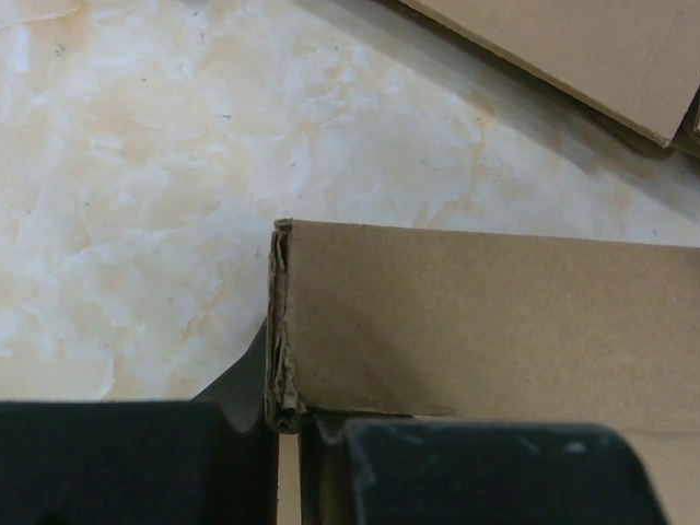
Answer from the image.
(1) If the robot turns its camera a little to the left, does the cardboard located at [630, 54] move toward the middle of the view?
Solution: No.
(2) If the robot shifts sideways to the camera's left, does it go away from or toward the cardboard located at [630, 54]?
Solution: Away from.
